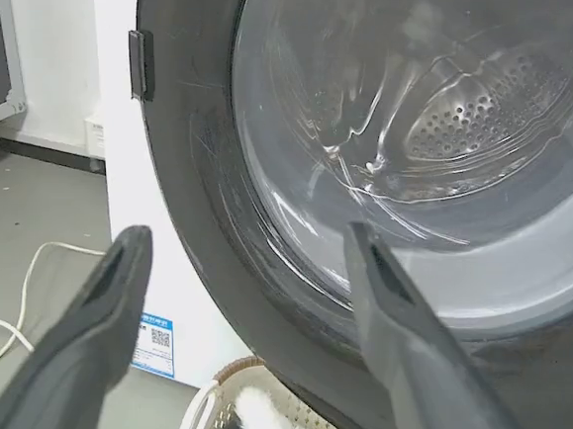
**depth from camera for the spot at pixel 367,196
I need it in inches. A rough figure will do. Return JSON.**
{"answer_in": 19}

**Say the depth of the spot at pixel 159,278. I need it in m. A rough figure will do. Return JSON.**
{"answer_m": 0.57}

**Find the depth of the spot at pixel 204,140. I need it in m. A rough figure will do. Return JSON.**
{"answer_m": 0.44}

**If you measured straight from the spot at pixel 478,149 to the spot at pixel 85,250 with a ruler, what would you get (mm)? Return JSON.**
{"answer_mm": 774}

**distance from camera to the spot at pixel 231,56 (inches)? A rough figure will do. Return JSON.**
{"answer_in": 16}

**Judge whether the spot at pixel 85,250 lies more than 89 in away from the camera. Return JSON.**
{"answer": false}

